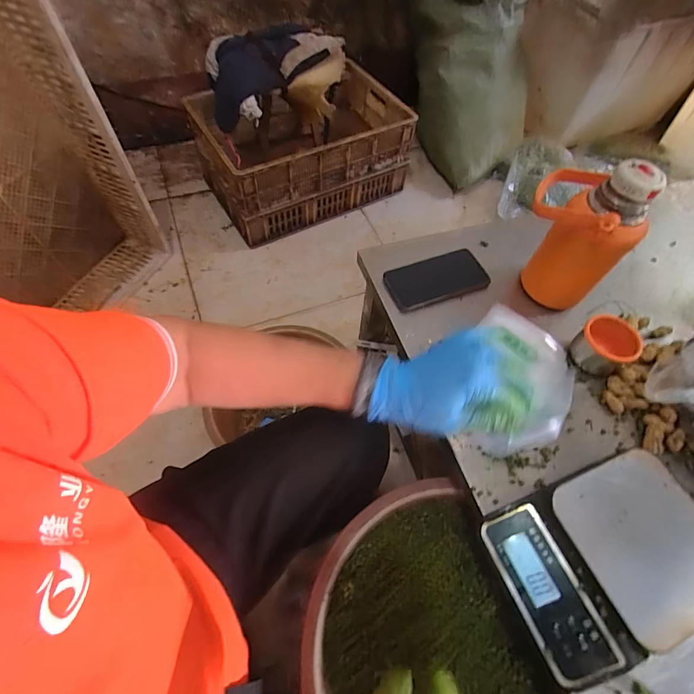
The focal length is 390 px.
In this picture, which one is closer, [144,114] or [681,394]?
[681,394]

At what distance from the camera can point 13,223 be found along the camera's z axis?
0.955m

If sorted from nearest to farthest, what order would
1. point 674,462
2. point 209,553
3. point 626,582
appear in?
point 626,582, point 209,553, point 674,462

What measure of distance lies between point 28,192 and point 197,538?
39.03 inches

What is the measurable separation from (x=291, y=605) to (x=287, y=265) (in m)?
0.931

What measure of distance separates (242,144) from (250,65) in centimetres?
44.8

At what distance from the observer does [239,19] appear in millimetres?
1337

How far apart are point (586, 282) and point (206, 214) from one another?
1236 mm

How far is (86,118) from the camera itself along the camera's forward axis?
0.874m

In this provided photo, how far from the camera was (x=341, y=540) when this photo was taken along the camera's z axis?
483 mm

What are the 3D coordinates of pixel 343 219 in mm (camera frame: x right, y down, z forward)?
(-14, -451, 1359)

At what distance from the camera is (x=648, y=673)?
0.362 m

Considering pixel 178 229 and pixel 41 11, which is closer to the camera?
pixel 41 11

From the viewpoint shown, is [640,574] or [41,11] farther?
[41,11]

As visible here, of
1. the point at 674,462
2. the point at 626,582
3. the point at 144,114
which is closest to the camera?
the point at 626,582

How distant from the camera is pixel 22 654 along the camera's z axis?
0.528 feet

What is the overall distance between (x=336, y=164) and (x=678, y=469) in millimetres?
1100

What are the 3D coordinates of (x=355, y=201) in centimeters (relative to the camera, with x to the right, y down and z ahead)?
(2.8, -51.4, 136.7)

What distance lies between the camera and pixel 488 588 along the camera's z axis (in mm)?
452

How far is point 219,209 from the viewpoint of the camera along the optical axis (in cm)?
137.9

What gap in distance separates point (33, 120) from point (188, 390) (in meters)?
0.959

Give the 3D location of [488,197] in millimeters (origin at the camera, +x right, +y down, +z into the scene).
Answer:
(541, -573, 1474)

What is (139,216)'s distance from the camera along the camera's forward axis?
1.122 meters
